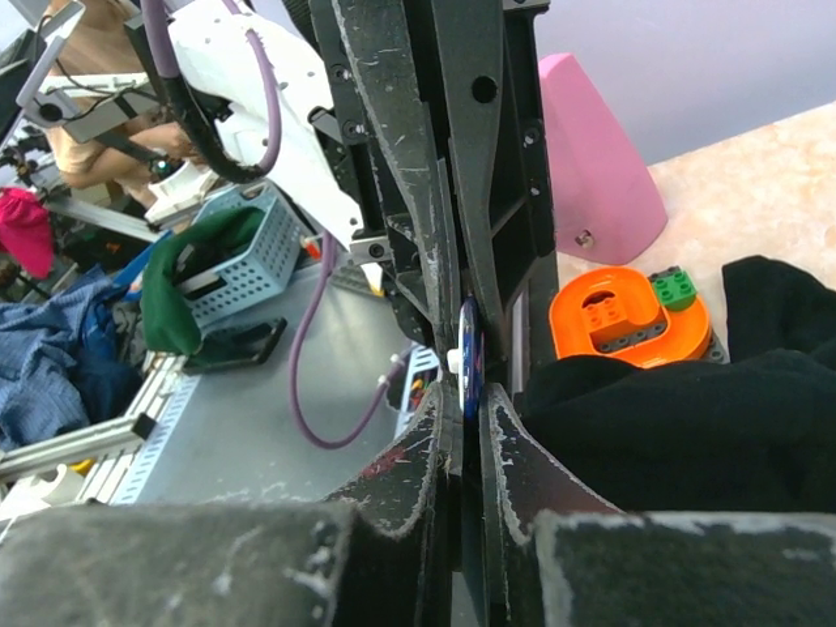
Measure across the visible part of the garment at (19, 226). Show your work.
Real size ≈ 26.6 cm
Edge pixels: (3, 252), (37, 199)
Size in the image = sqrt((37 - 3)^2 + (252 - 199)^2) = 63 px
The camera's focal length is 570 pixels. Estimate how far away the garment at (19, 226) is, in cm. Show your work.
Distance = focal length * real size / size in the image = 570 * 26.6 / 63 = 240.7 cm
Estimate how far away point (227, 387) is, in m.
0.72
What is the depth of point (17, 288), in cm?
266.4
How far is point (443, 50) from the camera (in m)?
0.16
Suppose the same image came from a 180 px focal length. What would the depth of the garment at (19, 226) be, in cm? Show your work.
Distance = focal length * real size / size in the image = 180 * 26.6 / 63 = 76.0 cm
